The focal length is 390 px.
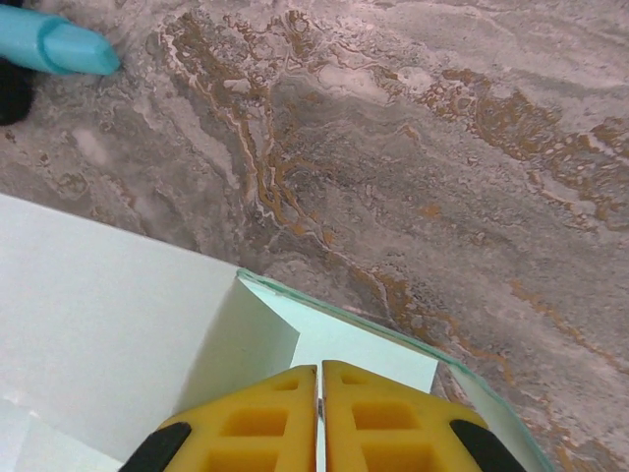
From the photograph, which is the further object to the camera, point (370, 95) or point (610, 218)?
point (370, 95)

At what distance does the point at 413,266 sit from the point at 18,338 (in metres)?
0.140

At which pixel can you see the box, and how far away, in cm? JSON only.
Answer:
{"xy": [109, 325], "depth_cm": 7.6}

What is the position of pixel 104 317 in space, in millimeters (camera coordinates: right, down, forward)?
(-43, 16, 77)

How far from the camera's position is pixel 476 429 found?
0.061 meters

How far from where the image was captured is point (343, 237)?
0.594 ft

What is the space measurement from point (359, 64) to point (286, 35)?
1.78 inches

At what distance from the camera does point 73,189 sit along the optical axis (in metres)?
0.224

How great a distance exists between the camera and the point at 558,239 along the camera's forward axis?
15.9 cm

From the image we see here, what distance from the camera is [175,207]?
8.10 inches

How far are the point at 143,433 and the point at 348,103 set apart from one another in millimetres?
167

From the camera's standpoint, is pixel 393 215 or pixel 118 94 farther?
pixel 118 94

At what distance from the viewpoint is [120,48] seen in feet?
0.764

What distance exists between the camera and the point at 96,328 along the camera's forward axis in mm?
76

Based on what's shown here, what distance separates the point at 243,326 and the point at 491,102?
0.508 feet

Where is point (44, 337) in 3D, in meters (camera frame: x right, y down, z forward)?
(-0.055, 0.021, 0.078)

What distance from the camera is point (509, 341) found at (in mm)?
157

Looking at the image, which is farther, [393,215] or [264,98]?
[264,98]
